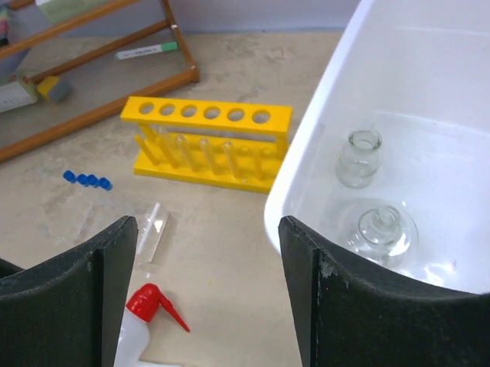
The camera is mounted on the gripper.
Dragging the white squeeze bottle at [147, 298] to the left in the image: toward the centre or away from the centre?
away from the centre
To turn away from the white squeeze bottle at [147, 298], should the wrist camera pan right or left?
right
